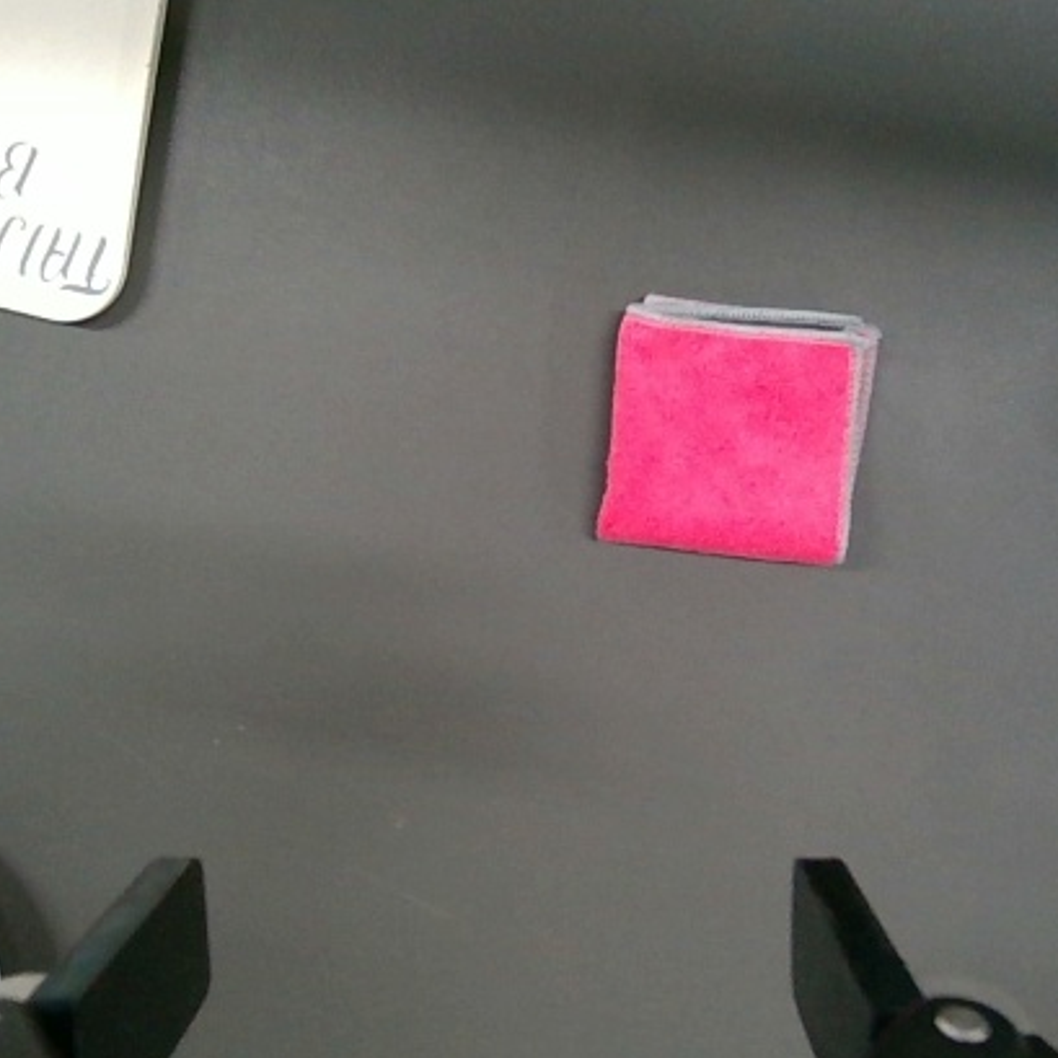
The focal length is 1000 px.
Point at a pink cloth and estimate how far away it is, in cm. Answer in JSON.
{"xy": [741, 404], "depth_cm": 48.3}
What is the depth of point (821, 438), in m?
0.48
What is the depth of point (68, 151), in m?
0.52
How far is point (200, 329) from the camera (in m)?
0.52
